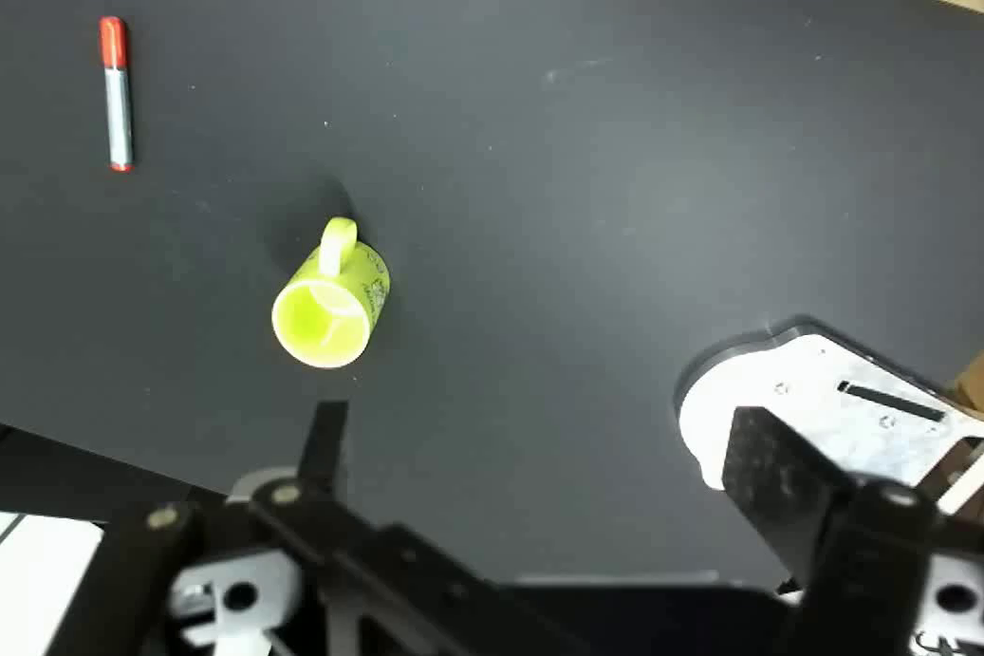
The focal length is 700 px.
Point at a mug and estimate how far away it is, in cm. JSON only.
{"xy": [343, 288], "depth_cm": 58.5}
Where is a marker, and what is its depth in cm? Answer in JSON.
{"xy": [123, 145], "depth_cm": 63.9}
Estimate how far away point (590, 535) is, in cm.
81.1
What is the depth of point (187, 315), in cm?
74.1
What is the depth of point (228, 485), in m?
0.871
